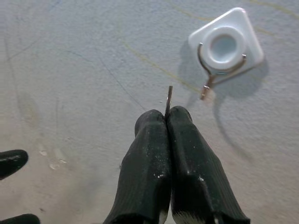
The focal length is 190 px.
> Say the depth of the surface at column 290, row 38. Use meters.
0.127 m
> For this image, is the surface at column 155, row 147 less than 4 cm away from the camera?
Nope
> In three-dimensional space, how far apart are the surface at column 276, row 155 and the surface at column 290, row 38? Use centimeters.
8.8 cm
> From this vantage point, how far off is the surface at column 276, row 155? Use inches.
6.0 in
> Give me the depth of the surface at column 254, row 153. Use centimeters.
15.8 cm
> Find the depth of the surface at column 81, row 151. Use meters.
0.257 m
